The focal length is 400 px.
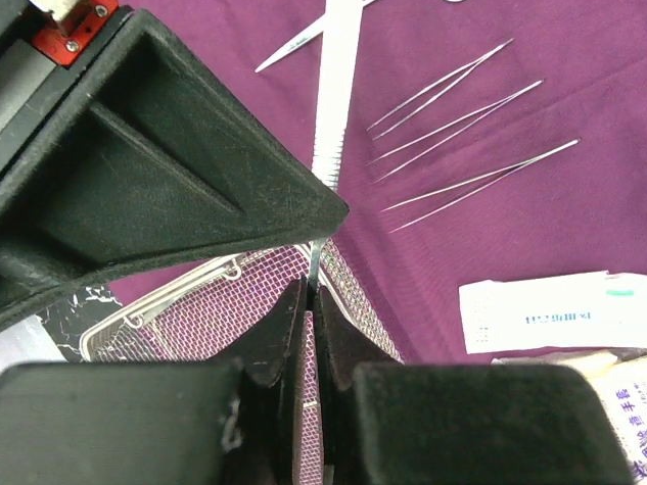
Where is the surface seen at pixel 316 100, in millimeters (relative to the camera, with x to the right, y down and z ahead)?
(-5, -101, 286)

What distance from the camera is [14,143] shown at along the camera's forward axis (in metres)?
0.081

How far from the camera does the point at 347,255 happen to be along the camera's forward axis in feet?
1.045

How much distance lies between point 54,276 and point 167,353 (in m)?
0.354

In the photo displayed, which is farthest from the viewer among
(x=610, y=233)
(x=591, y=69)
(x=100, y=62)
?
(x=610, y=233)

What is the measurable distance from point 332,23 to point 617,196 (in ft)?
0.760

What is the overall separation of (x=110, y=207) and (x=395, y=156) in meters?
0.216

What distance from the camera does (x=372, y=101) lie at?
0.907 ft

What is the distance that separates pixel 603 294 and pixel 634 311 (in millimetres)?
22

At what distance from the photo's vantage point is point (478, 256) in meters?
0.291

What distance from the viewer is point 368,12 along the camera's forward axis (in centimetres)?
25.9

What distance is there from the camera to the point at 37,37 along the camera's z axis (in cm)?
8.1

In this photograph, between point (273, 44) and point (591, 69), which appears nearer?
point (591, 69)

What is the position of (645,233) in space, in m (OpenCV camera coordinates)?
(0.205, -0.006, 0.256)

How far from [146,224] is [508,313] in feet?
0.878

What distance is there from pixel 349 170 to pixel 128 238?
20.9 centimetres

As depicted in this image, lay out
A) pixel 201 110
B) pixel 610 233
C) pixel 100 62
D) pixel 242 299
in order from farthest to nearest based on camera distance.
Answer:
pixel 242 299, pixel 610 233, pixel 201 110, pixel 100 62

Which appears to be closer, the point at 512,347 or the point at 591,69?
the point at 591,69

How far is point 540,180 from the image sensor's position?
0.263 metres

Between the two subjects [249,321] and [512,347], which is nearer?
[512,347]

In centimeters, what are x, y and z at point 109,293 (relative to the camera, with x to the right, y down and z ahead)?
(-22.5, 5.4, 41.5)

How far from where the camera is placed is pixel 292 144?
0.990ft

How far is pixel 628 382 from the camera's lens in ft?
0.871
